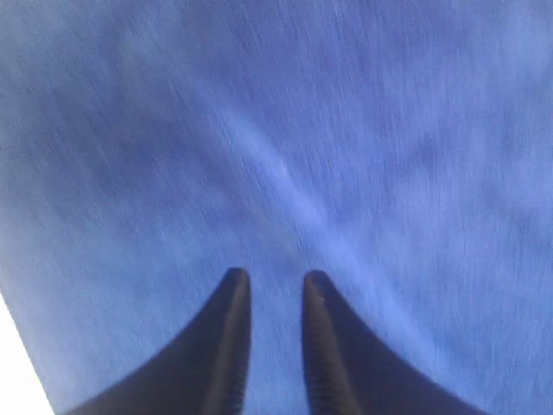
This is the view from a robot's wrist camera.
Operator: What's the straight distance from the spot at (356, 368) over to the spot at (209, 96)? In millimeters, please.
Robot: roughly 116mm
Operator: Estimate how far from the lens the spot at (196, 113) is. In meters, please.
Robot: roughly 0.162m
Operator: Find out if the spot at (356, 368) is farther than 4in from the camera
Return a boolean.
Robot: false
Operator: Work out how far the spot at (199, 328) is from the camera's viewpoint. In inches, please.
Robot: roughly 3.3in
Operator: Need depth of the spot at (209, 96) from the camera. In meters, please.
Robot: roughly 0.160m
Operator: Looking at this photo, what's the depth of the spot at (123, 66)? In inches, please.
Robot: roughly 6.6in
